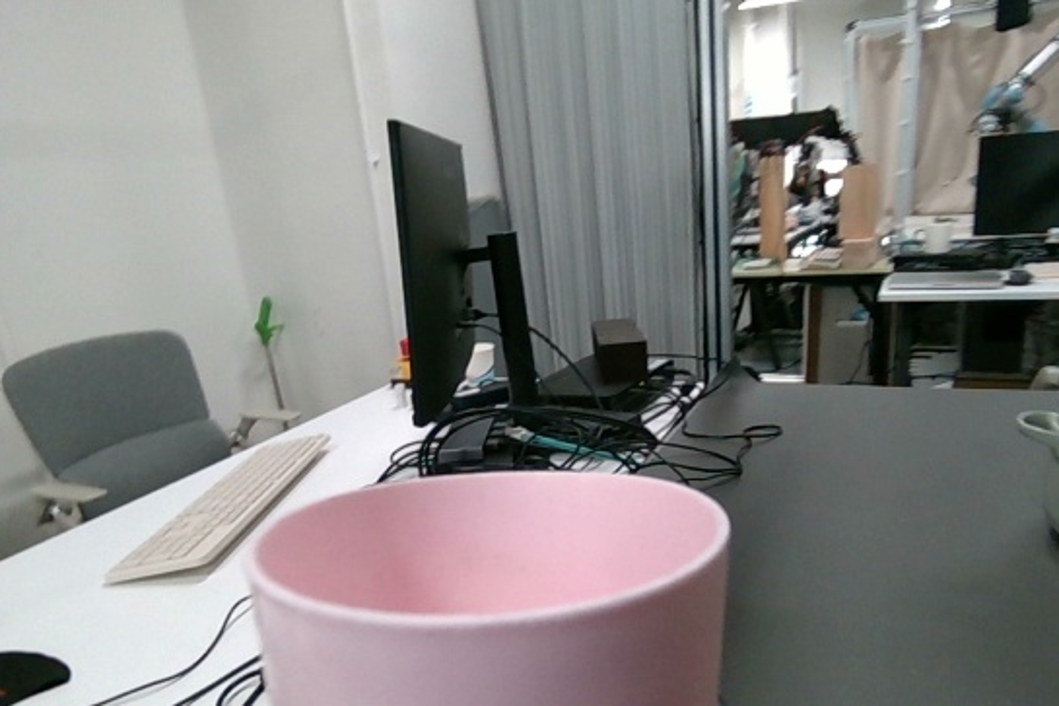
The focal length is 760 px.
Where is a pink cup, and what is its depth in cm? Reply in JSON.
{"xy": [494, 642], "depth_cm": 8.1}
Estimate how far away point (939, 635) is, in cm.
63.0
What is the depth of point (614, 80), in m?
2.438
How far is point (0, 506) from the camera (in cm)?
195.1
